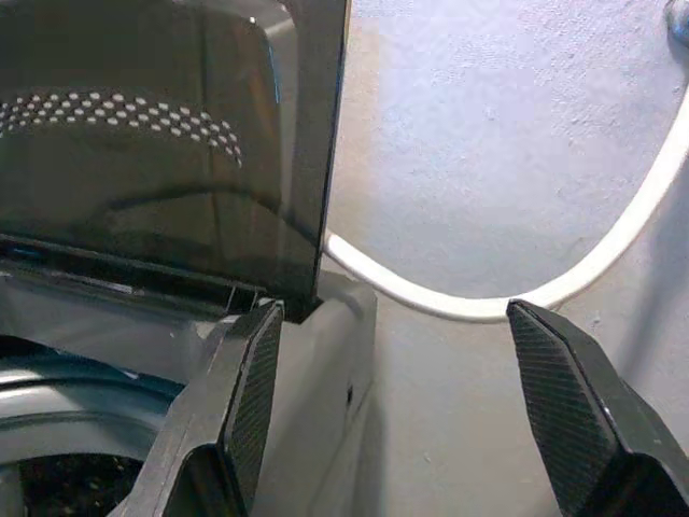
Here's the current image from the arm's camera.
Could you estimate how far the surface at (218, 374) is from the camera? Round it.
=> 8 cm
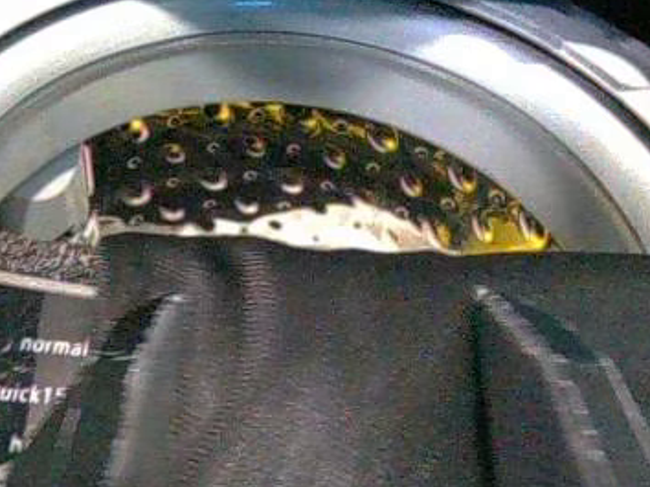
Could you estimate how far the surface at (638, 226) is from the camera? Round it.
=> 43 cm
